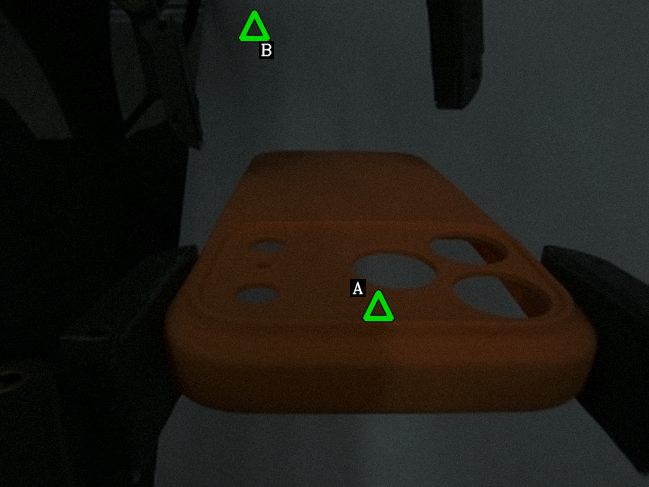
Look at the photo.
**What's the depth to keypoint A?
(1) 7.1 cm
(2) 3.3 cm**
1

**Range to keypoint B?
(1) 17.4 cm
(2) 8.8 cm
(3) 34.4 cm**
3

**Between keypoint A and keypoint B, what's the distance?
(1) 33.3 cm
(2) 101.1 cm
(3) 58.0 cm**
1

